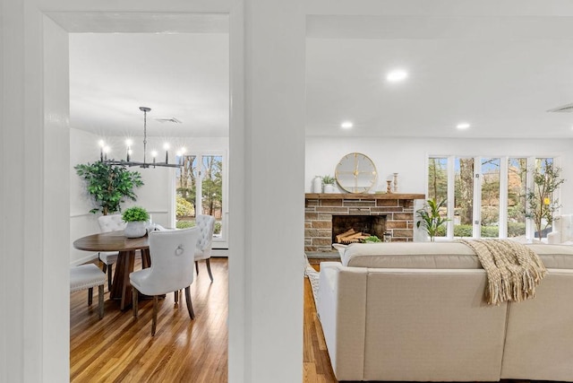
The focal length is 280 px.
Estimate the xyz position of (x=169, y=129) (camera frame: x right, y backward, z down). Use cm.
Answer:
(-198, -468, -105)

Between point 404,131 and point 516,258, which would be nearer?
point 516,258

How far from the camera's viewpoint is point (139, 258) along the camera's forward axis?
4.93m

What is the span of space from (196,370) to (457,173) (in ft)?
18.5

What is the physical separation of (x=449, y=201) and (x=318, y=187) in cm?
267

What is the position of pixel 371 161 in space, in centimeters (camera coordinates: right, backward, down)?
(167, -545, -60)

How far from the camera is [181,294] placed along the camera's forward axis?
316 centimetres

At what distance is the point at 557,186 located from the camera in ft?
17.6

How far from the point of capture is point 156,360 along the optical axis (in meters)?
2.08

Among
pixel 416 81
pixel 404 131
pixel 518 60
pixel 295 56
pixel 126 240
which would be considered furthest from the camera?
pixel 404 131

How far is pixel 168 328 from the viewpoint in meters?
2.53

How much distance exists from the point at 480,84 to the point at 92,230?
6.15m

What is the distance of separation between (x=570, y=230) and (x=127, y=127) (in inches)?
310

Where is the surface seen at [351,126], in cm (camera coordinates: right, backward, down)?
(106, -452, -106)

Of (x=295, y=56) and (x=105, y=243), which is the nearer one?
(x=295, y=56)

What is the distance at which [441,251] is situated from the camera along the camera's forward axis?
69.2 inches

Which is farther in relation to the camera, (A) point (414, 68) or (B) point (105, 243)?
(B) point (105, 243)

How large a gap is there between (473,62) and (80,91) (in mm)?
3626

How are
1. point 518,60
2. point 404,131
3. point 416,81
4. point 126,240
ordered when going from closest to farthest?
point 518,60, point 416,81, point 126,240, point 404,131

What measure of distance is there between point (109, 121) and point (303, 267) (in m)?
4.34

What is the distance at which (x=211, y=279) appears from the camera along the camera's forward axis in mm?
3773

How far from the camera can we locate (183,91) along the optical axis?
2.84 m

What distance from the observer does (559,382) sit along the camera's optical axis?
1.82 metres
